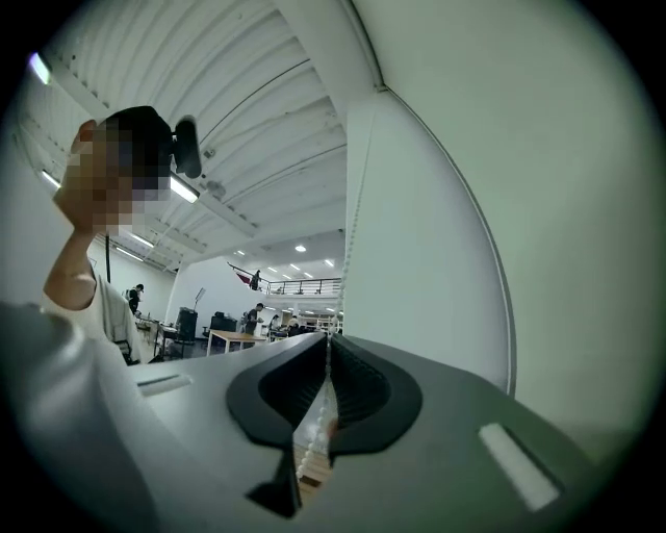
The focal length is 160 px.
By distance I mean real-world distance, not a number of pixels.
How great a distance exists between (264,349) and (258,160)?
5.453 feet

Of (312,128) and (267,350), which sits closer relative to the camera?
(267,350)

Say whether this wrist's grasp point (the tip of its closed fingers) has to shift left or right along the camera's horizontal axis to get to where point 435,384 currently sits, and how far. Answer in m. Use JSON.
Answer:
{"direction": "right", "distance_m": 0.050}

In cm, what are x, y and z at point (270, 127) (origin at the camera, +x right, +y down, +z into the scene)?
(-49.6, -104.7, 95.0)

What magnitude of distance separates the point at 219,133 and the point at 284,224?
126.0 cm

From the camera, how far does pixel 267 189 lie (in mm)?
1578

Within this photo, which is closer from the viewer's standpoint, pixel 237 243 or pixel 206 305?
pixel 237 243

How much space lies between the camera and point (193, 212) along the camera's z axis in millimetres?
1851

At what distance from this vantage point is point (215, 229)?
2.279m

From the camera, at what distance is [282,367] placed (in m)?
0.065

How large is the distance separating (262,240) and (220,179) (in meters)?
0.998

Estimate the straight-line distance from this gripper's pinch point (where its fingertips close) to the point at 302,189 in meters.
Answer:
1.721

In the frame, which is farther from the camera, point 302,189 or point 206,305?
point 206,305

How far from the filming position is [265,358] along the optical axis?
0.068 metres

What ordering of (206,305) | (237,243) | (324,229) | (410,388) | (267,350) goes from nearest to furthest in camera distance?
(410,388) < (267,350) < (324,229) < (237,243) < (206,305)

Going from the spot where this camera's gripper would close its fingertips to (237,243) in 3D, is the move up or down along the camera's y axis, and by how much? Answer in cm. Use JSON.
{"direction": "up", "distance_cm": 36.4}

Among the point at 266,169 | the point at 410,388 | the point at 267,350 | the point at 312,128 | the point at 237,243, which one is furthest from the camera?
the point at 237,243

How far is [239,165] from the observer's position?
1254 mm

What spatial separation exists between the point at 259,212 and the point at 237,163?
2.510ft

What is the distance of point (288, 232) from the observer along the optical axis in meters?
1.942

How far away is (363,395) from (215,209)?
7.567 ft

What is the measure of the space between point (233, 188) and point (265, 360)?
205.2 centimetres

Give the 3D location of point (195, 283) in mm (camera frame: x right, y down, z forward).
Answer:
(-3833, 599, 3493)

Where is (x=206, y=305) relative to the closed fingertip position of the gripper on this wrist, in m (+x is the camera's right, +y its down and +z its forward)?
(-3.607, 1.184, 3.558)

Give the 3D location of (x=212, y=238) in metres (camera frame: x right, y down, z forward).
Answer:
(-2.341, -0.448, 2.587)

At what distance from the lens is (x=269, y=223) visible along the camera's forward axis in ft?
6.937

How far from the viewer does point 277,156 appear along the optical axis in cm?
120.7
